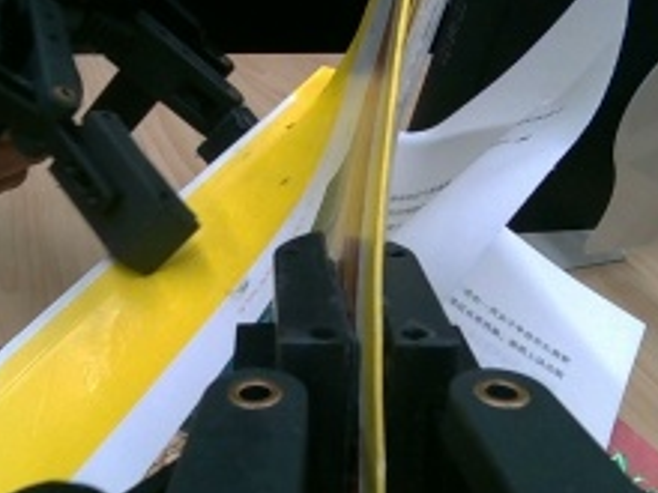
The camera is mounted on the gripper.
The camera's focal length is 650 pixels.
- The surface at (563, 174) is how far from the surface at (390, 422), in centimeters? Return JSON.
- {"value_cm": 33.9}
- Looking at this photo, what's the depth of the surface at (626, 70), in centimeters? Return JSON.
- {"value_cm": 34.3}
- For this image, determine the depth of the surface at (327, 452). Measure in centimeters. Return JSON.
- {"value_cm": 7.7}
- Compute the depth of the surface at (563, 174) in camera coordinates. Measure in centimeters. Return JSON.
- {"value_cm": 38.4}
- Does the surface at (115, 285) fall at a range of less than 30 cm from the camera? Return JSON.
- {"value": true}
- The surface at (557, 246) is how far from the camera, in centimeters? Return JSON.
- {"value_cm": 41.1}
